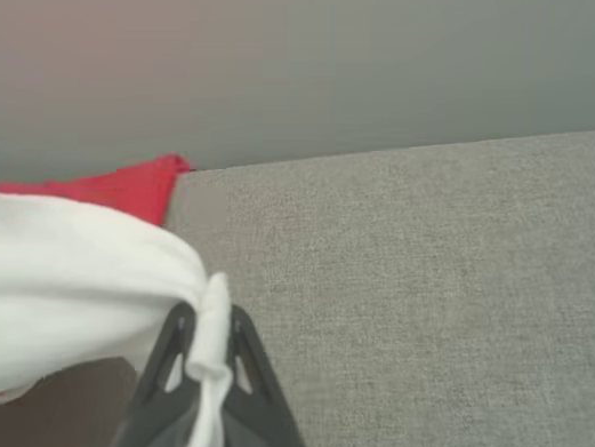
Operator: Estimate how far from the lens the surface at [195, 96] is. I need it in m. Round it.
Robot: Looks like 0.49 meters.
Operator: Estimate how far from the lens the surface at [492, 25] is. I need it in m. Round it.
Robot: Looks like 0.46 meters.
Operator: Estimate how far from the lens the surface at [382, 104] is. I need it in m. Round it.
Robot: Looks like 0.50 meters.
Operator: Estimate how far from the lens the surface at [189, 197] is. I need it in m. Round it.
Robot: Looks like 0.30 meters.
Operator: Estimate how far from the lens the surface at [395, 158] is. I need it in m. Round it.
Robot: Looks like 0.32 meters.
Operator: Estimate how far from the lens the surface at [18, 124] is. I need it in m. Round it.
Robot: Looks like 0.50 meters.
